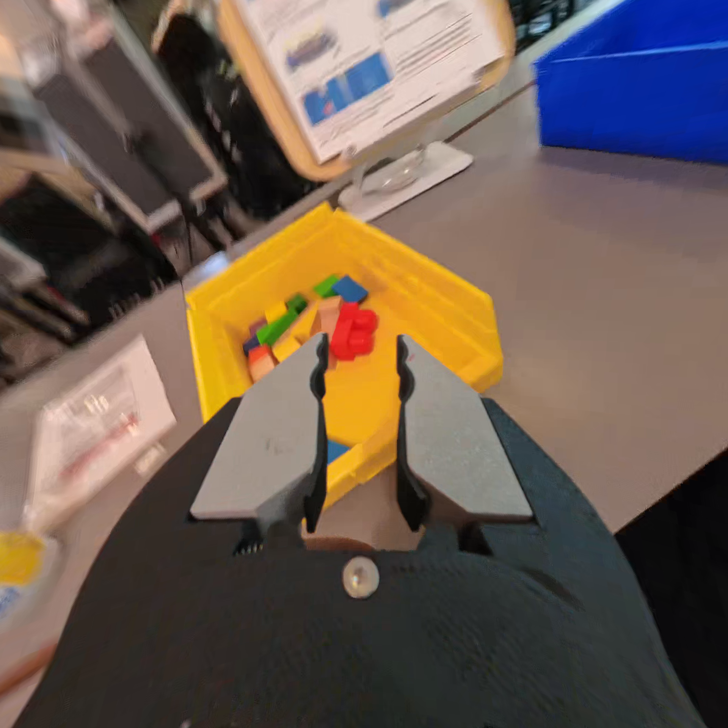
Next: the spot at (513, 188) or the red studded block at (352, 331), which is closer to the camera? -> the red studded block at (352, 331)
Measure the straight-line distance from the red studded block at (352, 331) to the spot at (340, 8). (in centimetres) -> approximately 40.7 cm
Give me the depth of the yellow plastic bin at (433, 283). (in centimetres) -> approximately 25.2 cm
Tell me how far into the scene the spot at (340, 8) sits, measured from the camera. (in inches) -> approximately 15.0 in
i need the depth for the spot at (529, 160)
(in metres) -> approximately 0.457 m
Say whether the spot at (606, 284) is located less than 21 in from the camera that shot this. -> yep
